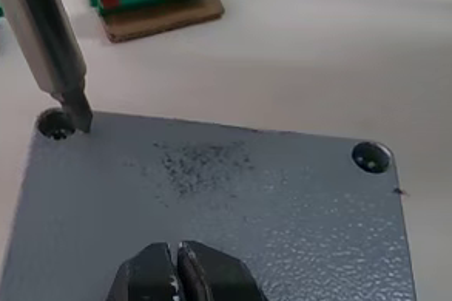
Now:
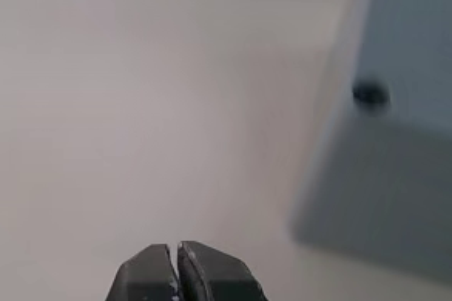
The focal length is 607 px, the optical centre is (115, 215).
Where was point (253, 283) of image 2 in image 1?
on the gripper
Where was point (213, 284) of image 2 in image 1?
on the gripper
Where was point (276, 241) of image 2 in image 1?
out of view
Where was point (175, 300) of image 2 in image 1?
on the gripper
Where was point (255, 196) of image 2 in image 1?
out of view
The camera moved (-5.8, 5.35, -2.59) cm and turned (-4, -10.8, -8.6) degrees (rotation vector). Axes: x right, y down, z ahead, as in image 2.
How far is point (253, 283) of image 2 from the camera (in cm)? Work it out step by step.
Match in image 1: it moves with the camera, so can't triangulate
Depth by eye ~ 7.6 cm
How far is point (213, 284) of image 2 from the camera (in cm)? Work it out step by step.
Match in image 1: it moves with the camera, so can't triangulate
Depth by eye ~ 7.6 cm
